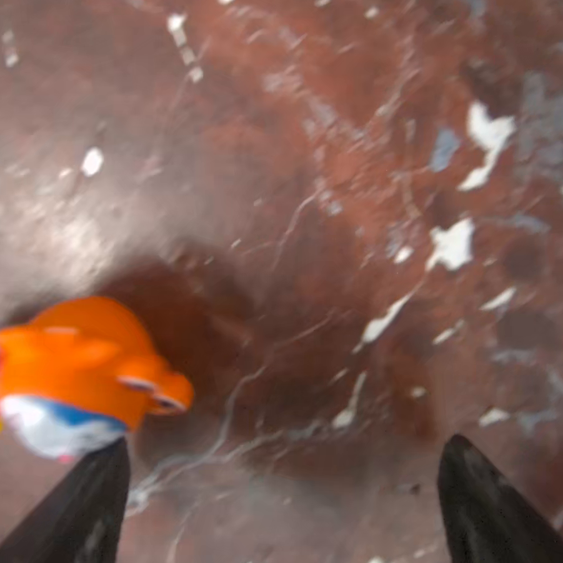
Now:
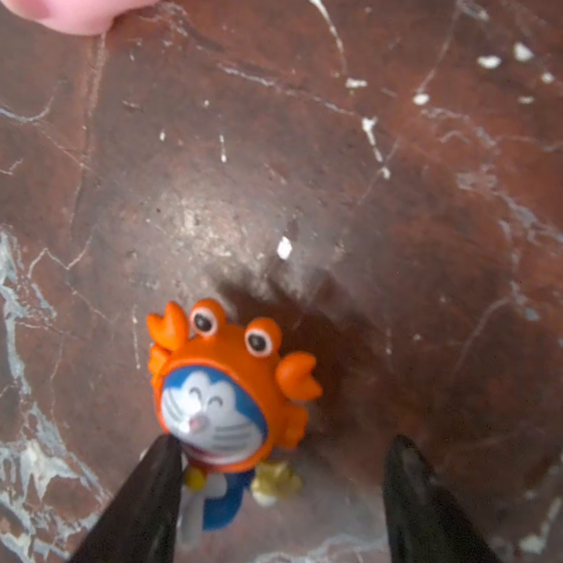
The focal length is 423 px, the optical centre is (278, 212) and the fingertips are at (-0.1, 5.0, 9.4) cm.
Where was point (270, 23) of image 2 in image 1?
out of view
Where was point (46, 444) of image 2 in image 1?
out of view
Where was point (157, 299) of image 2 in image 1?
out of view
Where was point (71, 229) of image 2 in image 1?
out of view
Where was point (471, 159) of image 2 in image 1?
[277, 60]
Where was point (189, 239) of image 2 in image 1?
out of view
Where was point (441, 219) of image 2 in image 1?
[252, 122]
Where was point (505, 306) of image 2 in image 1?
[312, 203]
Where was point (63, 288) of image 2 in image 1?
out of view
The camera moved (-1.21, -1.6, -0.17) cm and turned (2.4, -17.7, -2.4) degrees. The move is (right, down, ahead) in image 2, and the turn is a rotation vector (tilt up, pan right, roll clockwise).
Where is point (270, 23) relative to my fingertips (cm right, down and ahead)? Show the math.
In image 1: out of view, so can't triangulate
Depth by eye ~ 10.2 cm
Right of the camera ~ -0.2 cm
Down from the camera ~ -4.3 cm
Offset = (right, down, depth) - fingertips = (-0.2, -4.3, 10.2) - (-0.1, 5.0, 9.4) = (-0.1, -9.3, 0.8) cm
Is that point where the fingertips would close? no
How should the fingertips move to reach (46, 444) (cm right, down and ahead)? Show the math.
In image 1: out of view, so can't triangulate
Depth by eye ~ 14.0 cm
Right of the camera ~ -7.7 cm
Down from the camera ~ 7.2 cm
Offset = (right, down, depth) - fingertips = (-7.7, 7.2, 14.0) - (-0.1, 5.0, 9.4) = (-7.6, 2.2, 4.6) cm
Is that point where the fingertips would close? no
